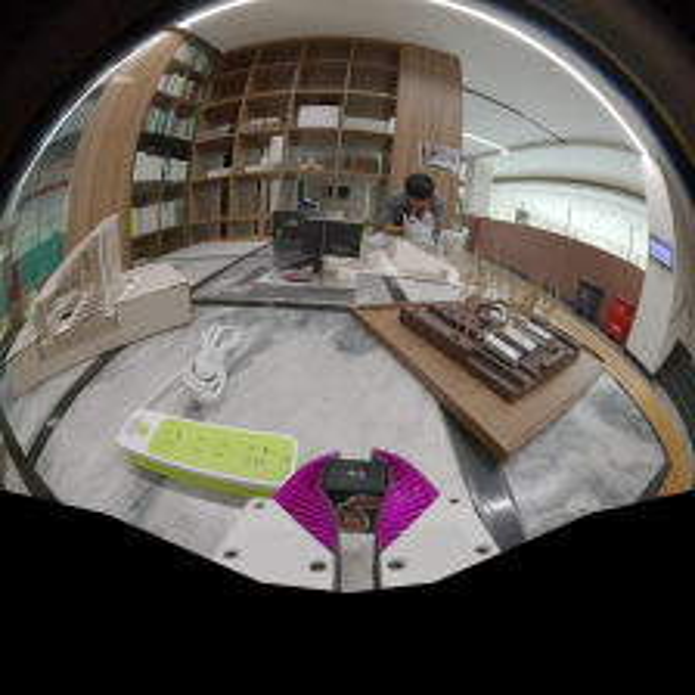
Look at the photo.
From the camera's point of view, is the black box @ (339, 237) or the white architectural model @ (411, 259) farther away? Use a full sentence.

Ranking the white architectural model @ (411, 259) and the black box @ (339, 237) by depth, the farther comes out as the white architectural model.

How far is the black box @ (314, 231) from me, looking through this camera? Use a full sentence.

Along the camera's viewing axis, the black box @ (314, 231) is 0.658 m out.

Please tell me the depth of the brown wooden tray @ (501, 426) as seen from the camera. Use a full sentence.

The brown wooden tray @ (501, 426) lies at roughly 0.300 m from the camera.

